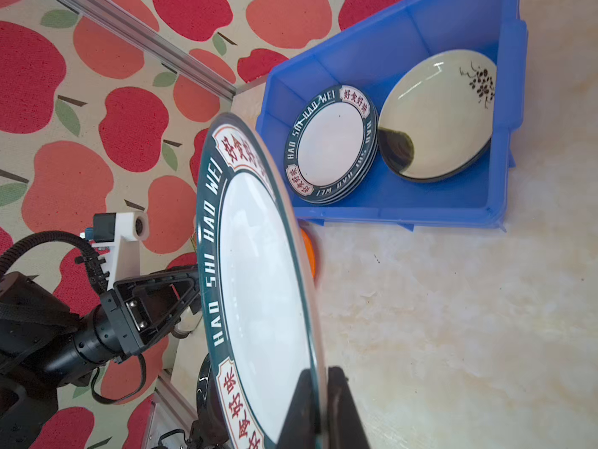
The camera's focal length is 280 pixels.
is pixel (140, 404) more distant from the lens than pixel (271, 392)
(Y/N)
Y.
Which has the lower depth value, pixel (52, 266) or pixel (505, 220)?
Pixel (505, 220).
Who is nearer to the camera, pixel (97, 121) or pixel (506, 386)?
Pixel (506, 386).
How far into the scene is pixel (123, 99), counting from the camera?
Approximately 68 cm.
